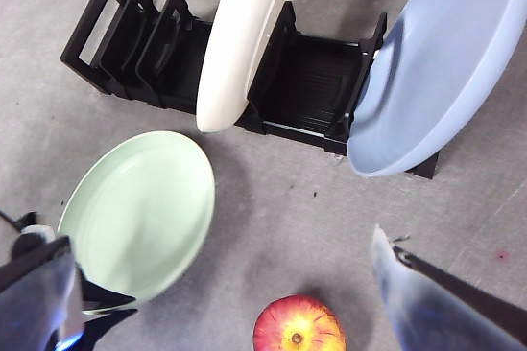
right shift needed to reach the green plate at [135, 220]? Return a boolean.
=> False
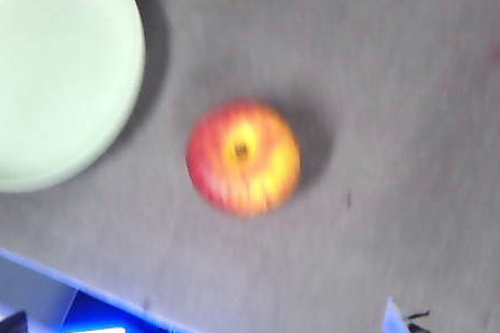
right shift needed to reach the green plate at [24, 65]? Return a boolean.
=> False
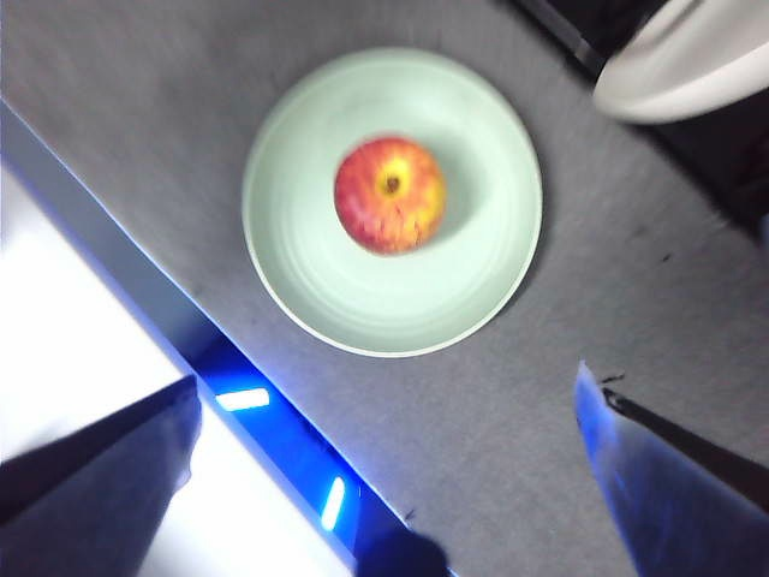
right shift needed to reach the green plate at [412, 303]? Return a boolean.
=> True
